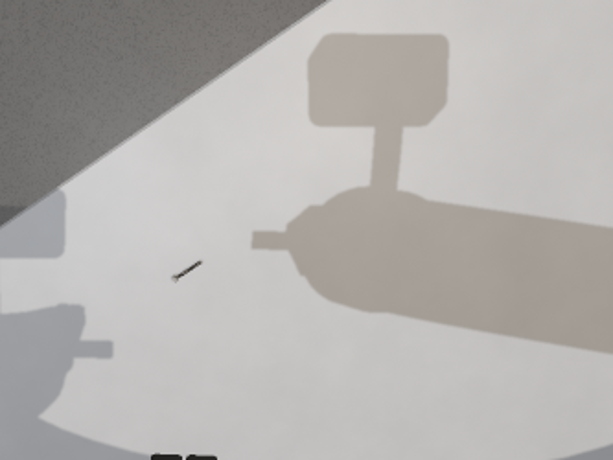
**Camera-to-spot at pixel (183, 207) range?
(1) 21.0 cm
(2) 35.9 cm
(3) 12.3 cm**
2

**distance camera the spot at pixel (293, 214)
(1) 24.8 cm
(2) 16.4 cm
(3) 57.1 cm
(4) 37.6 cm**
4

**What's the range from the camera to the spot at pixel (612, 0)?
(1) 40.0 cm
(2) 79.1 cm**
1

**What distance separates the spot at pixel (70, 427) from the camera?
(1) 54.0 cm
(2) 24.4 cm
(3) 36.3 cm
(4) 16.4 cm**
3

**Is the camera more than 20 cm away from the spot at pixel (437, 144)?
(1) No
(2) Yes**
2

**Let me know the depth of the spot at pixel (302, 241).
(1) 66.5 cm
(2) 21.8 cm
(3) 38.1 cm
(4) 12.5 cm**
3

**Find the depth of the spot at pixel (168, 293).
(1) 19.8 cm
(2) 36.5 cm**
2

